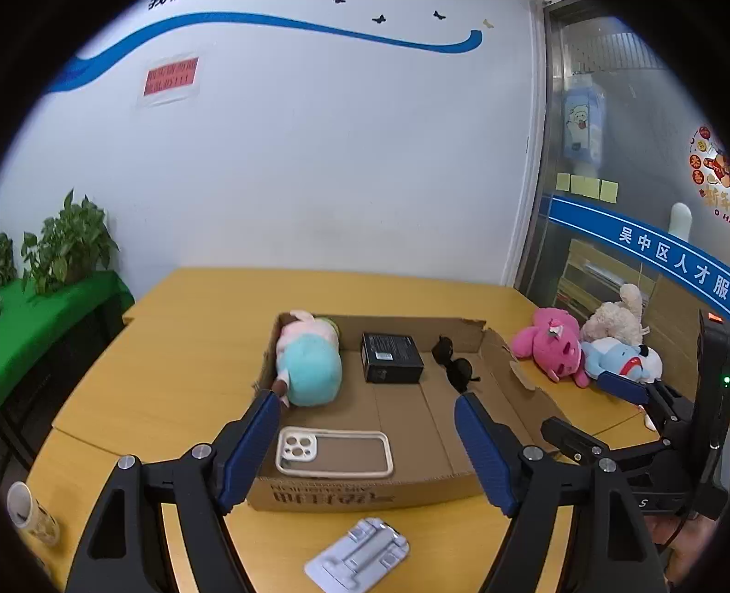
depth from camera for the black box
Answer in cm. Return JSON. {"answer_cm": 46.7}
Find a grey folding stand and give the pixel. Return JSON. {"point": [358, 557]}
Give me the depth of the shallow cardboard box at pixel <498, 366>. Answer in cm. Return JSON. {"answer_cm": 50.2}
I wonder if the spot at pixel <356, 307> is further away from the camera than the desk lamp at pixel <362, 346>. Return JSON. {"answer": null}
Along the viewing direction, how far away is the spot at pixel <594, 204>, in cm? Return JSON. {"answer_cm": 68.9}
